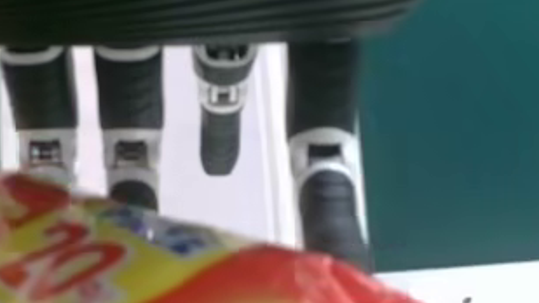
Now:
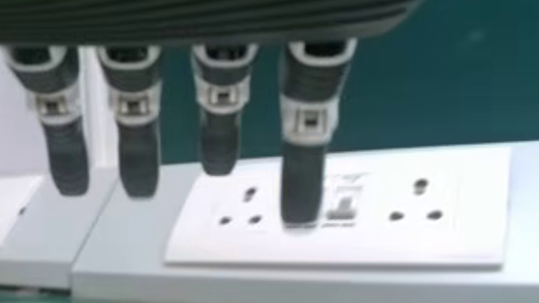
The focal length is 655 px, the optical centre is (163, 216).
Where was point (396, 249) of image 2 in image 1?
out of view
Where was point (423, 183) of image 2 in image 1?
out of view
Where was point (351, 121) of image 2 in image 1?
out of view
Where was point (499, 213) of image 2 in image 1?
out of view
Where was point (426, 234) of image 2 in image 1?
out of view
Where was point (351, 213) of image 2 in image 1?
out of view
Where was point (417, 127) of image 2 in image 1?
out of view
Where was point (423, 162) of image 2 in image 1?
out of view
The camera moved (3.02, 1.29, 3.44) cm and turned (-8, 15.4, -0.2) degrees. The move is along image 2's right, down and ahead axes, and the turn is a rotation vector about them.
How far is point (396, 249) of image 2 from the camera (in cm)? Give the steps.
Match in image 1: out of view, so can't triangulate
Depth ≈ 35.0 cm
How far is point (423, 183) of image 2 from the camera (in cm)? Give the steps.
Match in image 1: out of view, so can't triangulate
Depth ≈ 37.7 cm
